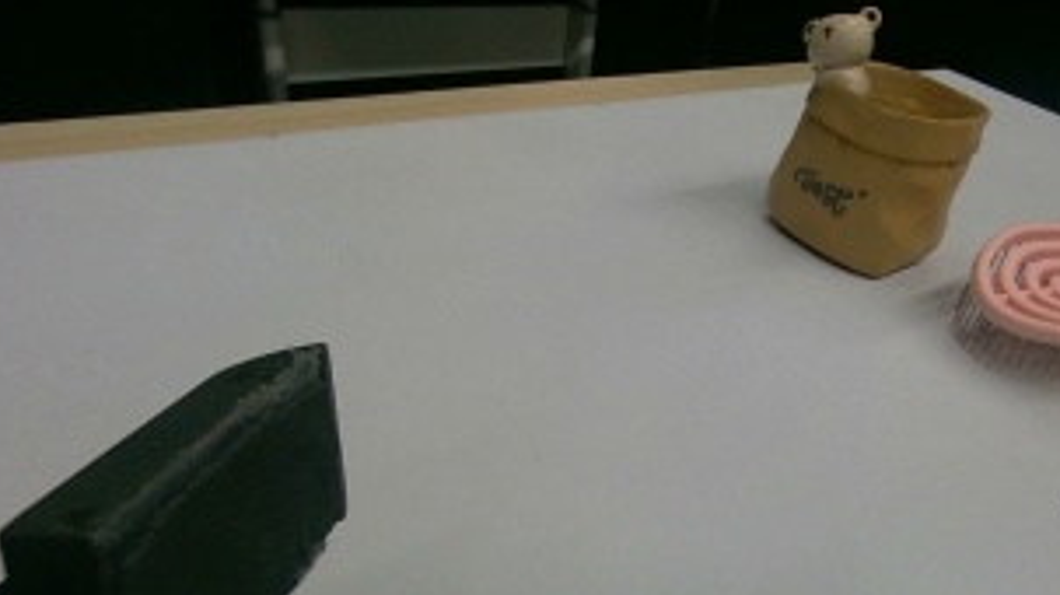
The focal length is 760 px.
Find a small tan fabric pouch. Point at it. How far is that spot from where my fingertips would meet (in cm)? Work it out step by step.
Where the fingertips would meet: pixel (707, 372), depth ≈ 11.4 cm
Small tan fabric pouch: pixel (872, 166), depth ≈ 32.4 cm
Ahead = object depth - fingertip depth = 32.4 - 11.4 = 21.0 cm
Right of the fingertips ≈ 8.8 cm
Down from the fingertips ≈ -7.4 cm
Total distance = sqrt(ahead^2 + right^2 + down^2) = sqrt(21.0^2 + 8.8^2 + (-7.4)^2) = 23.9 cm
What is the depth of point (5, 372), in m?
0.22
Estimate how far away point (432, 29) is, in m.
1.72
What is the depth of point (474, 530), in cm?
20.2
